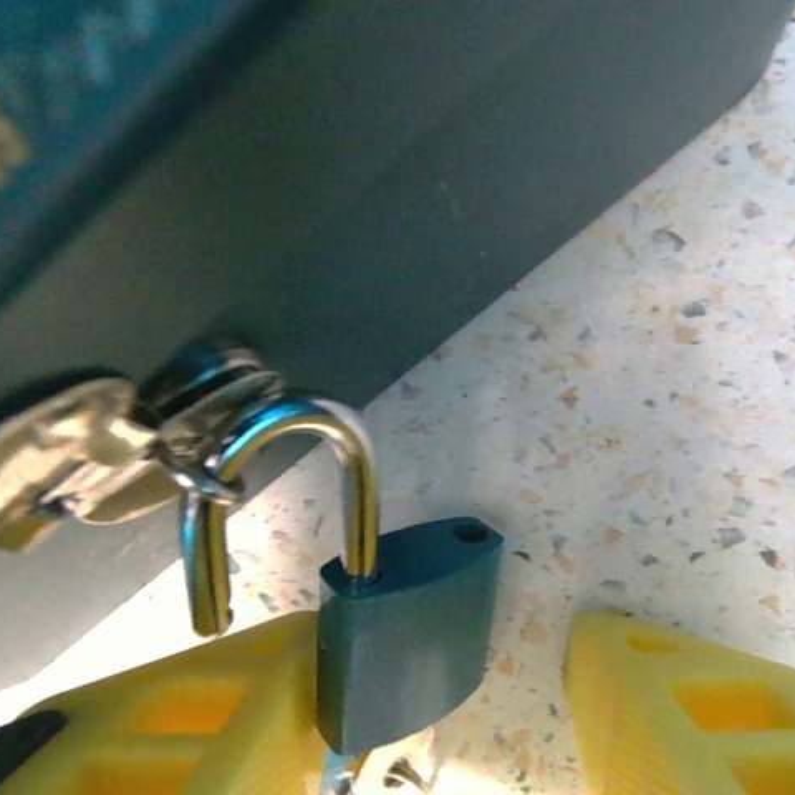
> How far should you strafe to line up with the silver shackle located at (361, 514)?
1.1 centimeters left, roughly.
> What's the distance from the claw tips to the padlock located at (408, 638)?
That's about 1.5 centimeters.
